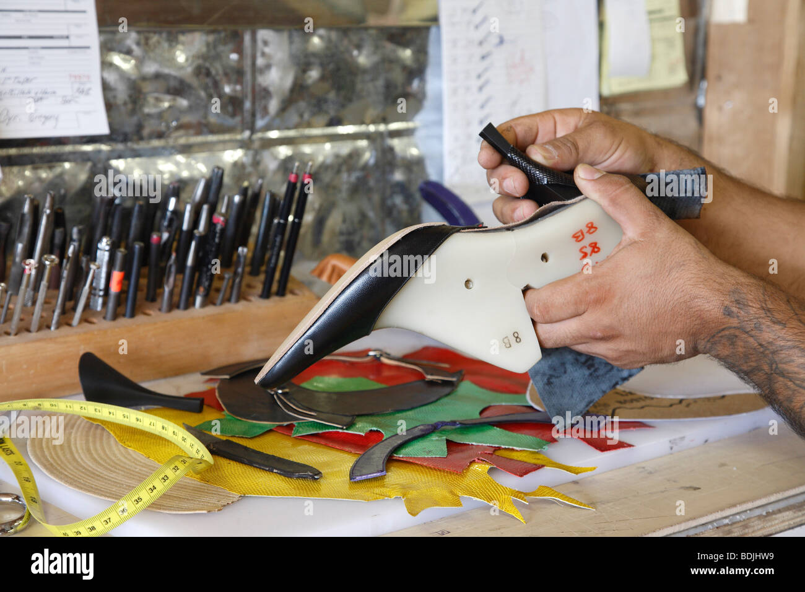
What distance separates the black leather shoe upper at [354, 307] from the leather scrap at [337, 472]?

120 mm.

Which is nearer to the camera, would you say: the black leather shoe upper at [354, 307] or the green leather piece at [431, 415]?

The black leather shoe upper.

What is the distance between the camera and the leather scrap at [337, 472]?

773 mm.

